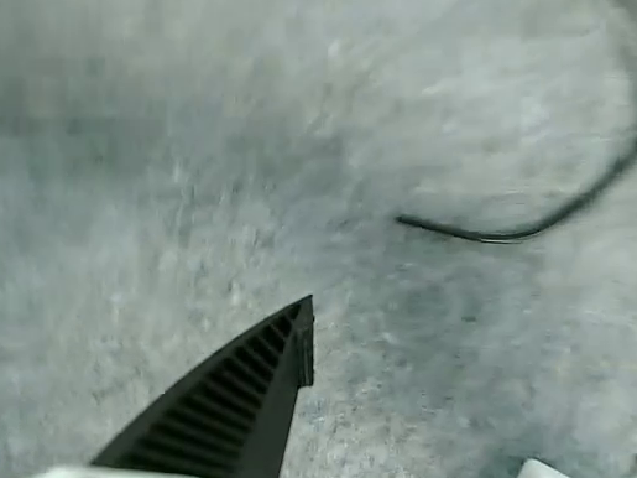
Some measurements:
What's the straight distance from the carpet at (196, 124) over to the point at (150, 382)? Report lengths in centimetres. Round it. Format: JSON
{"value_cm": 11}
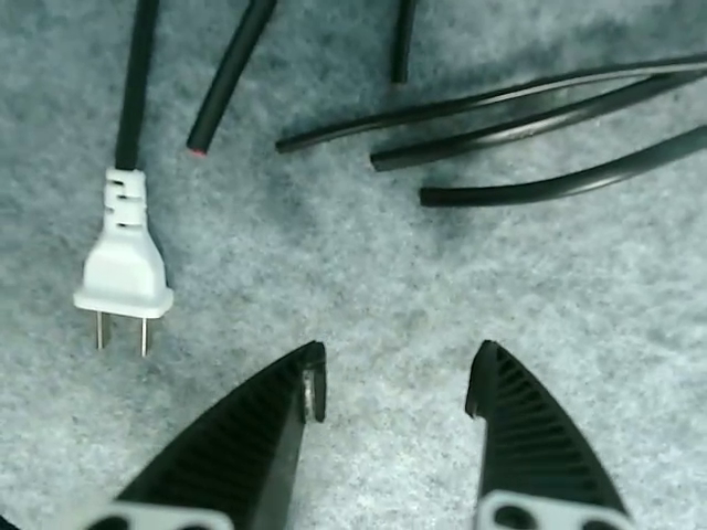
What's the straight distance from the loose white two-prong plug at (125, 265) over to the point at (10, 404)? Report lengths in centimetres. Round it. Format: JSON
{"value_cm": 7}
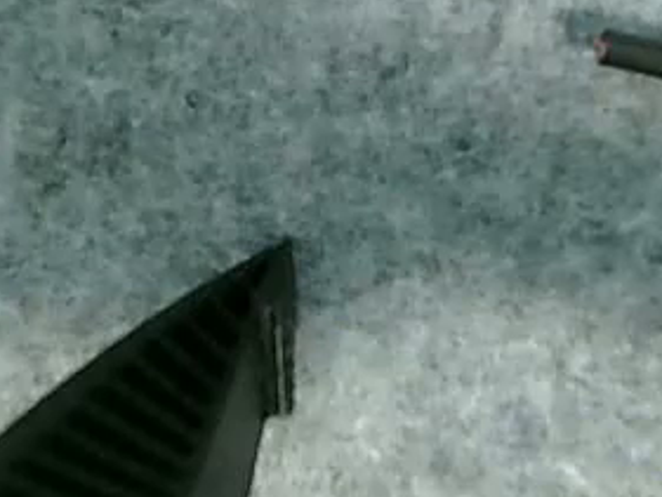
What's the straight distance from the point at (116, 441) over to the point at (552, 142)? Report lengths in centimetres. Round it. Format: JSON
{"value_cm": 5}
